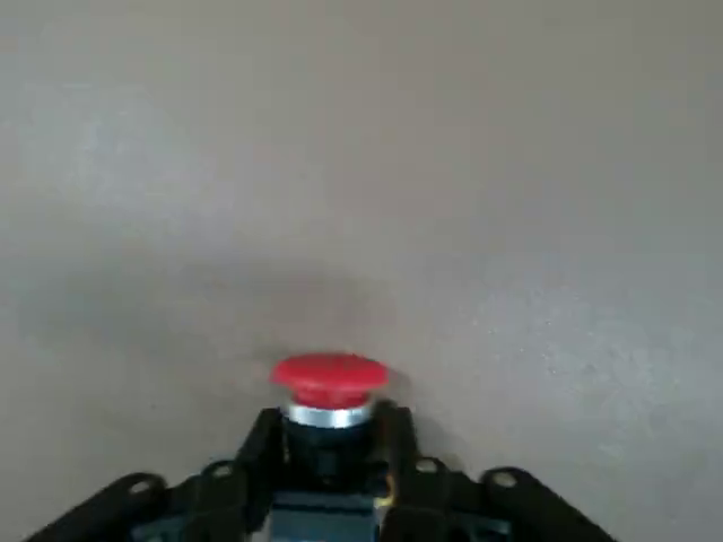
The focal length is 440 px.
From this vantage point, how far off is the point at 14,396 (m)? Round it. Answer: 0.17 metres
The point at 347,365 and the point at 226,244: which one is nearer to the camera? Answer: the point at 347,365
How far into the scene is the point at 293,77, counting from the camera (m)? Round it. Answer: 0.18 metres
